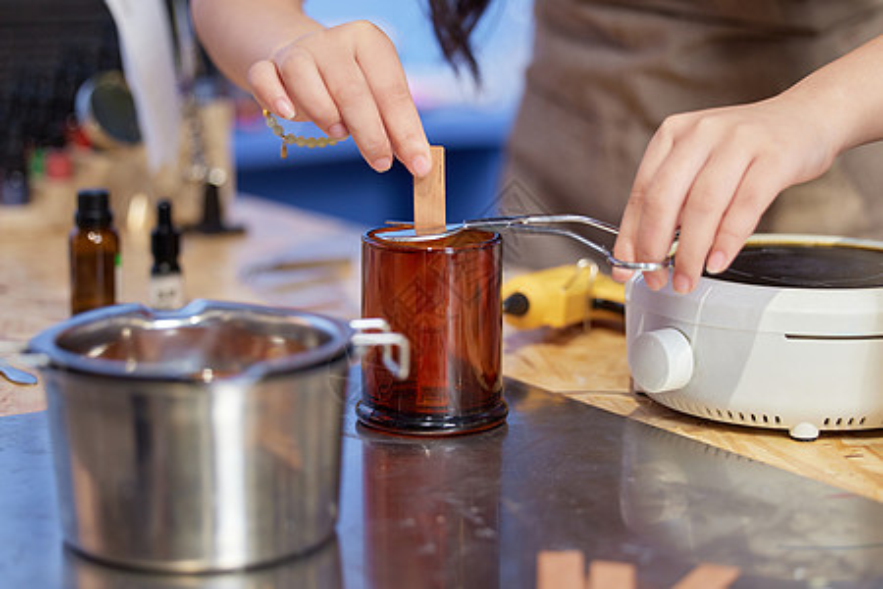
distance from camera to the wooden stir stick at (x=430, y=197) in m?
0.986 m
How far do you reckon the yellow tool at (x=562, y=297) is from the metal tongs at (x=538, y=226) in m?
0.142 m
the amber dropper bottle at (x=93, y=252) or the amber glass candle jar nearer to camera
The amber glass candle jar
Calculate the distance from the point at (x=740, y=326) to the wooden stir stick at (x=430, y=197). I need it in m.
0.186 m
